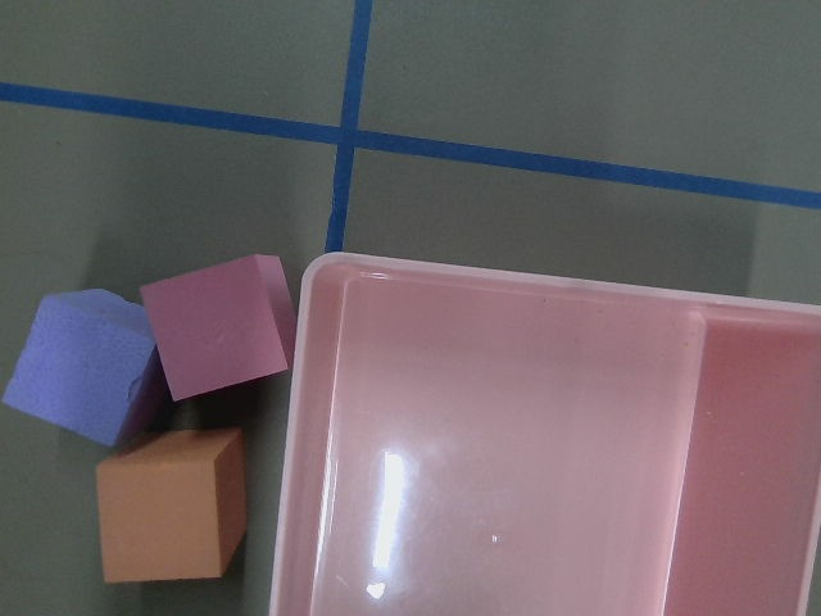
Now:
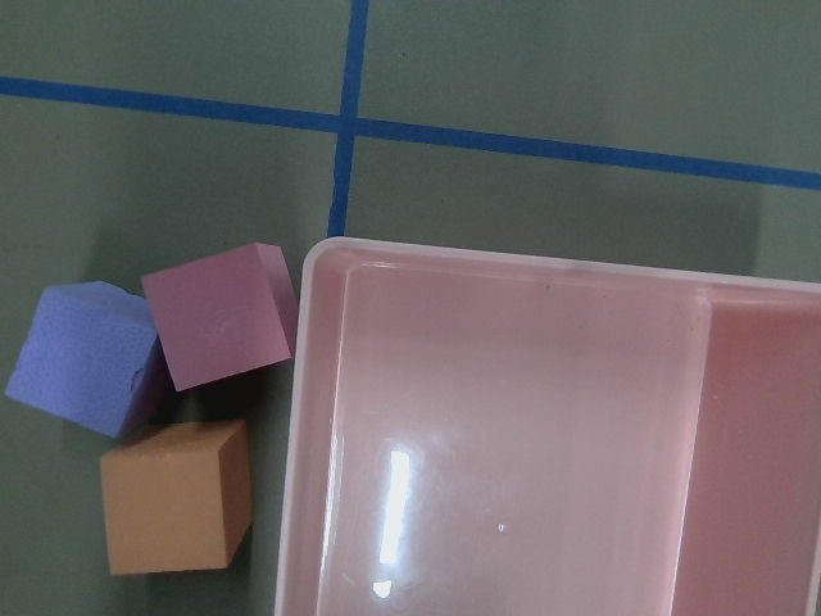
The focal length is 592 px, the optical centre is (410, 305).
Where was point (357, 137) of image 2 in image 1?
[357, 149]
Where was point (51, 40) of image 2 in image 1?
[53, 47]
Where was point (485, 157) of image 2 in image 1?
[484, 171]
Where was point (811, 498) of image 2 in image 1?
[801, 516]
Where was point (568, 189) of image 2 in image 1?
[566, 204]
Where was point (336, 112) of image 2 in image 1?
[337, 124]
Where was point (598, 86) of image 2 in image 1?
[597, 102]
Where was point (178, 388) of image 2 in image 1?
[175, 398]
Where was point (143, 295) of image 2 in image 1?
[142, 305]
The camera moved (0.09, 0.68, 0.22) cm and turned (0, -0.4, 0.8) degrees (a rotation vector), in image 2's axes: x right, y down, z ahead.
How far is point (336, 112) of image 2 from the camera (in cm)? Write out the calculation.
In image 1: (337, 124)
Lens distortion: small
With the camera's turn undone = (337, 124) rotated by (0, 0.4, -0.8) degrees = (339, 125)
Shift in y = 125 - 112 = 13 px
Pixels from centre = 125 - 305 = -180 px
Depth = (focal length * move down - pixels from centre * move ahead) / shift = (592 * 0.68 - (-180) * 0.22) / 13 = (402.56 - (-39.6)) / 13 = 442.16 / 13 = 34.0 cm
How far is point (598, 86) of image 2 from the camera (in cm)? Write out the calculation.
In image 1: (597, 102)
Lens distortion: small
With the camera's turn undone = (597, 102) rotated by (0, 0.4, -0.8) degrees = (599, 99)
Shift in y = 99 - 86 = 13 px
Pixels from centre = 99 - 305 = -206 px
Depth = (focal length * move down - pixels from centre * move ahead) / shift = (592 * 0.68 - (-206) * 0.22) / 13 = (402.56 - (-45.32)) / 13 = 447.88 / 13 = 34.5 cm
